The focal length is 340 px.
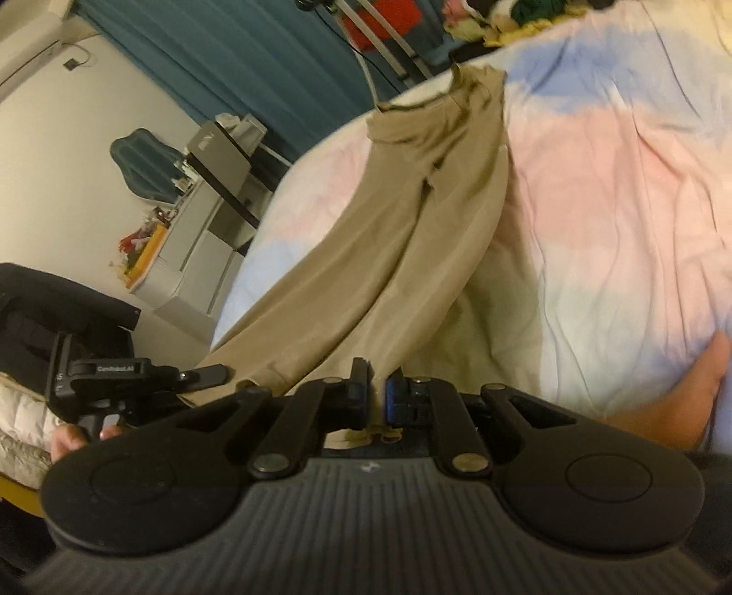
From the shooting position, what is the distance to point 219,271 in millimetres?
1387

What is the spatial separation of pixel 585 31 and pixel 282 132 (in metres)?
1.868

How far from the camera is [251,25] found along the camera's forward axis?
1.323 metres

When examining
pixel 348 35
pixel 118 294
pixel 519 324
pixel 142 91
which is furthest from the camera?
pixel 142 91

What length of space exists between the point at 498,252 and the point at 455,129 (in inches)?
9.38

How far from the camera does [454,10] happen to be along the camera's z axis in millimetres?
995

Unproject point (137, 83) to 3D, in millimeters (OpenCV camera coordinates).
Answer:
(-1528, -1306, 1518)

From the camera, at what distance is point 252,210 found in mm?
1716

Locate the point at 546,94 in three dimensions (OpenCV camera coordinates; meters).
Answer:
(0.259, -0.281, 0.397)

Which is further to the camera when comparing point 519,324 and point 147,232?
point 147,232

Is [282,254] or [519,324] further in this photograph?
[282,254]

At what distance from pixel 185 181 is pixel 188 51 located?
82.7cm

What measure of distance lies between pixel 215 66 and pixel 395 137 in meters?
1.722

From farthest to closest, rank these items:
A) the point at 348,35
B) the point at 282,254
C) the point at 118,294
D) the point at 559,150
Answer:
the point at 118,294 → the point at 348,35 → the point at 282,254 → the point at 559,150

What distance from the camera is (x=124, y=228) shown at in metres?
1.349

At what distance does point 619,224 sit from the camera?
0.262m

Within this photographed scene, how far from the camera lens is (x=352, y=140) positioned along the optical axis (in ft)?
2.297

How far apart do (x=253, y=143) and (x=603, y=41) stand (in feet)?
5.964

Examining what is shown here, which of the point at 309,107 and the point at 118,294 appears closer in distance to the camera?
the point at 118,294

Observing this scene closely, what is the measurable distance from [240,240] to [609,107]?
1583mm

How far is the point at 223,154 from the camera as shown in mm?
1446

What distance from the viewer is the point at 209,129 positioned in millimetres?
1407

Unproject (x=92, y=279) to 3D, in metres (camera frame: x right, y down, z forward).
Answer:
(-1.266, -0.023, 1.155)
